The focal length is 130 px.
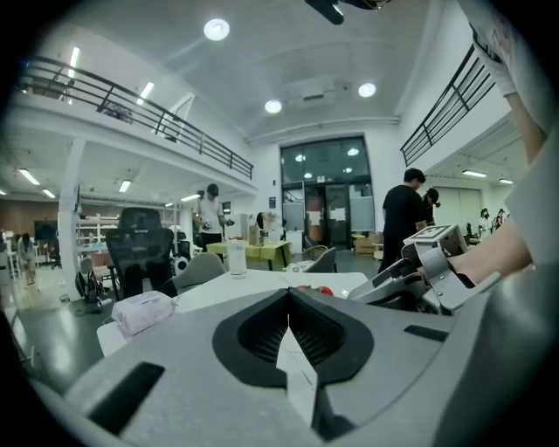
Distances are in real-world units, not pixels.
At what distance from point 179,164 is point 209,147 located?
4.871ft

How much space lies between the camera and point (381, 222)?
4.173 m

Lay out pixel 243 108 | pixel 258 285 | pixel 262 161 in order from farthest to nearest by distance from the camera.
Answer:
pixel 262 161 > pixel 243 108 > pixel 258 285

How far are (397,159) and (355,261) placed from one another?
427.1cm

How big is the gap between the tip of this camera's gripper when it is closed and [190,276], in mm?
1216

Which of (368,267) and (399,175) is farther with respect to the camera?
(399,175)

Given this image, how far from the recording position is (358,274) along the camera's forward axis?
0.570 metres

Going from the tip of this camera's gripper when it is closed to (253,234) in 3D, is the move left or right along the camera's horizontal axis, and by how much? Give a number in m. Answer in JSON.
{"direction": "left", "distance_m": 0.430}

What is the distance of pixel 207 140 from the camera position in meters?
3.340

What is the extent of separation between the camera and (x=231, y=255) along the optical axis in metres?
0.592

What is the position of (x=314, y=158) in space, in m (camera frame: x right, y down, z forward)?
(1.268, -2.765, 5.182)

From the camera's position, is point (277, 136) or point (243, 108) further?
point (277, 136)

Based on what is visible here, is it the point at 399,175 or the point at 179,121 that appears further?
the point at 399,175

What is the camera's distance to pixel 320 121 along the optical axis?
439.9 cm

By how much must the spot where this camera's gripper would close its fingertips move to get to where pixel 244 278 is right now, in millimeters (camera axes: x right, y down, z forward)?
(-208, 220, 510)

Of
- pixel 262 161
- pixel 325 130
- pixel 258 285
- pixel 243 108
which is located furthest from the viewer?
pixel 262 161

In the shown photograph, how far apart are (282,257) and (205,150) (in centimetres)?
387.1

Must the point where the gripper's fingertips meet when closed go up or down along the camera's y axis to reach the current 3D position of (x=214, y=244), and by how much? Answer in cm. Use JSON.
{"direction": "down", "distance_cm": 29.2}

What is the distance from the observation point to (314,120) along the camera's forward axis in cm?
444.1

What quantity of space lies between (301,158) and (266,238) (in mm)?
4603

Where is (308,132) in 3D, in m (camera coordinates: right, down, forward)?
(1.048, -3.881, 4.895)

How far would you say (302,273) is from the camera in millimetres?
660

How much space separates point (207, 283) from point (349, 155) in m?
6.001

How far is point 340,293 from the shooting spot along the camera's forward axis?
1.379ft

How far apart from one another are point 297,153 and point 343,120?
7.711 ft

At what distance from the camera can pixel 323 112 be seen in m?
4.006

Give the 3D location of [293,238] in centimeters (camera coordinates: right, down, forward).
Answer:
(34.7, 57.8, 500.1)
